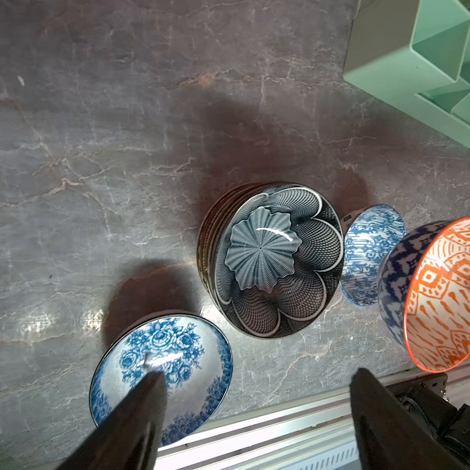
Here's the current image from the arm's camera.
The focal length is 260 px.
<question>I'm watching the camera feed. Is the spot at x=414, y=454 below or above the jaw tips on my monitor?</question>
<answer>In the camera image, the spot at x=414, y=454 is below the jaw tips.</answer>
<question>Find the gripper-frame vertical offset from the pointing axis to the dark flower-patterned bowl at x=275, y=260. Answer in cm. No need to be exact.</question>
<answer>Shift 5 centimeters down.</answer>
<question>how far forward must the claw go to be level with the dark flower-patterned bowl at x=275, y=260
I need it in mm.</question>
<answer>148 millimeters in the pointing direction.</answer>
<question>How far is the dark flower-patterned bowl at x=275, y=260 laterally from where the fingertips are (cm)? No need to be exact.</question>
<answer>Approximately 2 centimeters to the right.</answer>
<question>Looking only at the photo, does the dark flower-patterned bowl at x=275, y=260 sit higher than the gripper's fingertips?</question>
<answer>Yes.</answer>
